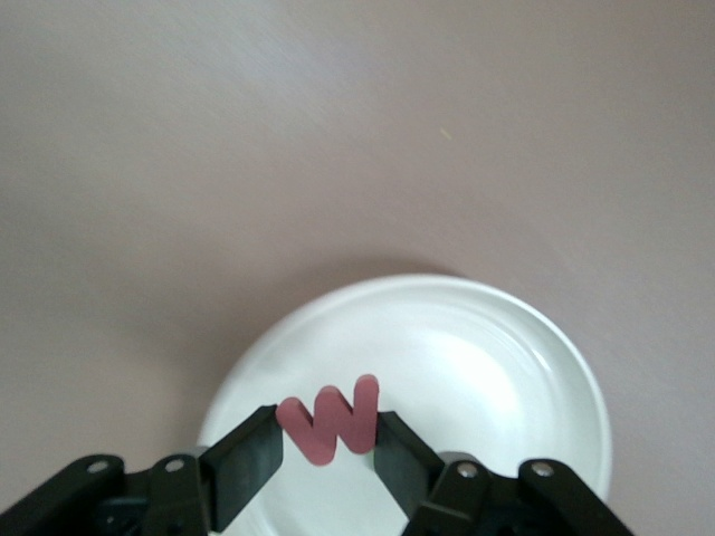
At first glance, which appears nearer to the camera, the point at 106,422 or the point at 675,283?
the point at 106,422

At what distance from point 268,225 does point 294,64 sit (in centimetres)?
7.5

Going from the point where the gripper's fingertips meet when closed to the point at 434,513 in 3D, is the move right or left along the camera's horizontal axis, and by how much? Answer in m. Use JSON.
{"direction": "right", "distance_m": 0.026}

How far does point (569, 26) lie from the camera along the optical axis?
0.699ft

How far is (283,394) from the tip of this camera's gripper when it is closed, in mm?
51

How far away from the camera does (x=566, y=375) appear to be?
21.7 centimetres

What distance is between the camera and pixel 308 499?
21.9 centimetres

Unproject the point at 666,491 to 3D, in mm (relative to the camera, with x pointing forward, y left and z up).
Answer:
(252, -180, -131)

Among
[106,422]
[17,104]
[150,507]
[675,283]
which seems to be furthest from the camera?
[675,283]

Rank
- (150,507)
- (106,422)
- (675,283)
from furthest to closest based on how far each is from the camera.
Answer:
1. (675,283)
2. (106,422)
3. (150,507)

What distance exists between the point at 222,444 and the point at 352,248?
11.3cm

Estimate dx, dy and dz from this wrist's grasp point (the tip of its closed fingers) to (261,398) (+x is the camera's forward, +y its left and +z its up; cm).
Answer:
(3.9, 3.5, 0.0)

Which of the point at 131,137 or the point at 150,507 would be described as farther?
the point at 131,137

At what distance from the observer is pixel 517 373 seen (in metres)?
0.222

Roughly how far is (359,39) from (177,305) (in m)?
0.152

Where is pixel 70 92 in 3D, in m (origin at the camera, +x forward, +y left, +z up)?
(0.188, 0.127, 0.078)

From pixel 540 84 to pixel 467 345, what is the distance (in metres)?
0.136

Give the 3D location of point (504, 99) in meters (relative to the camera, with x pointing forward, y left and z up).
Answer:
(0.213, -0.071, 0.084)

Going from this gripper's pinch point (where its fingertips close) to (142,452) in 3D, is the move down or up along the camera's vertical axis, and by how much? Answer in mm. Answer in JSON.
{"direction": "down", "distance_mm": 31}

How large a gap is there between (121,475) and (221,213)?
0.126 meters

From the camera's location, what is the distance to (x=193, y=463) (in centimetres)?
10.6

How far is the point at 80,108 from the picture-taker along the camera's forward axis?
19.0 centimetres

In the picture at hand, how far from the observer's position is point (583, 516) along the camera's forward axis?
0.087m

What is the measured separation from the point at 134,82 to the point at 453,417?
0.724 ft

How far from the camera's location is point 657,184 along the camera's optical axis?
0.229 m

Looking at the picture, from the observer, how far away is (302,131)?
20.3cm
